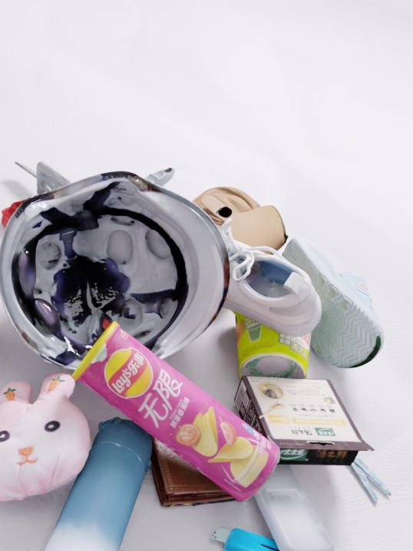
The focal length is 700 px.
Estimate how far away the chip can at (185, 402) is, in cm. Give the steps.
Opposite edges: (91, 347), (266, 480)
True size across the view ≈ 22.2 cm
Size in pixels = √((266 − 91)² + (480 − 347)²) = 220 px
Depth = focal length × true size / size in pixels = 700 × 22.2 / 220 = 70.6 cm
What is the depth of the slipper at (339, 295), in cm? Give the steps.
Opposite edges: (307, 242), (347, 368)
True size across the view ≈ 18.5 cm
Size in pixels = √((347 − 307)² + (368 − 242)²) = 132 px
Depth = focal length × true size / size in pixels = 700 × 18.5 / 132 = 98.1 cm
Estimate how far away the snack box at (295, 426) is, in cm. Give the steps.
Opposite edges: (241, 378), (372, 449)
True size across the view ≈ 16.7 cm
Size in pixels = √((372 − 241)² + (449 − 378)²) = 149 px
Depth = focal length × true size / size in pixels = 700 × 16.7 / 149 = 78.5 cm
